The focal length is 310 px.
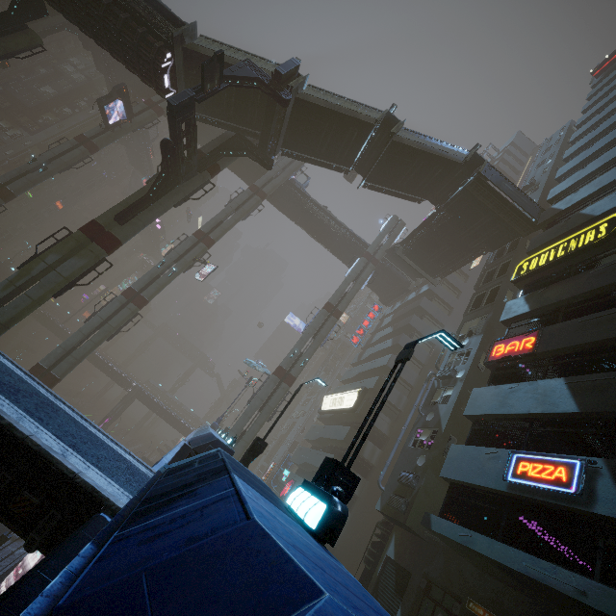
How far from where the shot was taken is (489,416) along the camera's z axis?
1309 centimetres

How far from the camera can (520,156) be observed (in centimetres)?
5425

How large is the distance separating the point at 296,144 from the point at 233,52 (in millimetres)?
6695

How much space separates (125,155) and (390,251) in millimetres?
63935

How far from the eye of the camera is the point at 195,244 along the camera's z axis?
31609 millimetres

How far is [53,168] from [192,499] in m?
39.2

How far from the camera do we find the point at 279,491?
3462 centimetres

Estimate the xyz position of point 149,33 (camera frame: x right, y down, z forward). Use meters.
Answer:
(-9.65, -16.74, 18.77)

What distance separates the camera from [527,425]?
37.7ft

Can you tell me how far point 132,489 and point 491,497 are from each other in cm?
1145

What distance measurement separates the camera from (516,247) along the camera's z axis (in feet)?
82.1

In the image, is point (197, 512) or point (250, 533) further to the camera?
point (197, 512)

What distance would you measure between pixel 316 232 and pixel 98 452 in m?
37.8

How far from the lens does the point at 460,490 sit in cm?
1205

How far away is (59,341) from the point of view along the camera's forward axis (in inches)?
2960

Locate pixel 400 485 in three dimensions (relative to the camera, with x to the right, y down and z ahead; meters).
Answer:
(5.12, 9.79, 16.98)

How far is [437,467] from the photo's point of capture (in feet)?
53.4

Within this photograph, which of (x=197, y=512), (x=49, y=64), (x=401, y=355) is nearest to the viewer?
(x=197, y=512)

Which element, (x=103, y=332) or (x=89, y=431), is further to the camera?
(x=103, y=332)

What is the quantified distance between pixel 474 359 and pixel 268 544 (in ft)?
68.4

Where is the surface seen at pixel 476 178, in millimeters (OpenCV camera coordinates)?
(12237, -9378, 22312)

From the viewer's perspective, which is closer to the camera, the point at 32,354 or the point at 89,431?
the point at 89,431

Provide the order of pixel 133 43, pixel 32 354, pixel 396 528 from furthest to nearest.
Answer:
pixel 32 354 > pixel 133 43 > pixel 396 528
